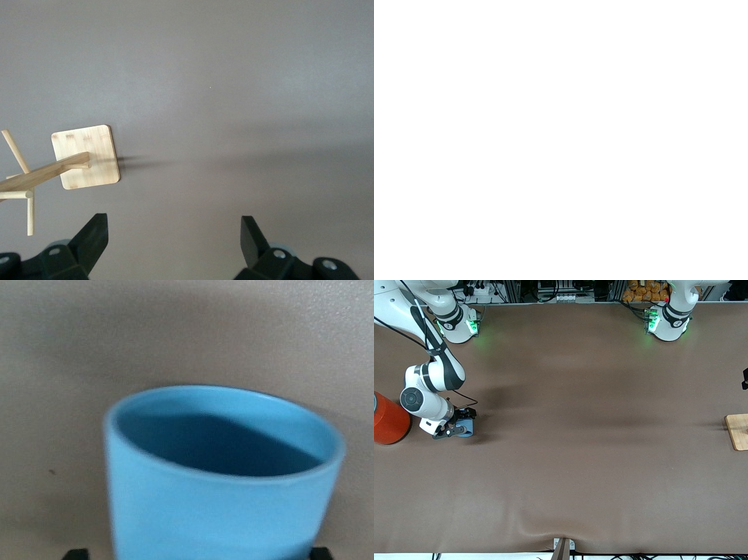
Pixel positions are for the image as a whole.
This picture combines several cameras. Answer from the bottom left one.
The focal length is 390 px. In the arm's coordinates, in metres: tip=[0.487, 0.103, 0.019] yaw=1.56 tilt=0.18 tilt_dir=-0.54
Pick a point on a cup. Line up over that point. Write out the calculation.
Cup: at (218, 497)
Going straight down, the gripper lands at: (200, 559)
Gap right in the image: about 0.012 m
Gap up in the image: about 0.050 m
Image right, in the arm's axes = (cos(yaw), sin(yaw)) = (cos(1.56), sin(1.56)) = (0.011, 1.000)
Image up, in the arm's axes = (-sin(yaw), cos(yaw)) = (-1.000, 0.011)
Move = gap right * image right + gap up * image up = 0.012 * (0.011, 1.000) + 0.050 * (-1.000, 0.011) = (-0.050, 0.013) m
Goal = tip + move = (0.487, 0.103) + (-0.050, 0.013) = (0.437, 0.116) m
Distance to move = sqrt((-0.050)^2 + 0.013^2) = 0.052 m
Lined up before the move (within 0.02 m)? 0.052 >= 0.02, so no
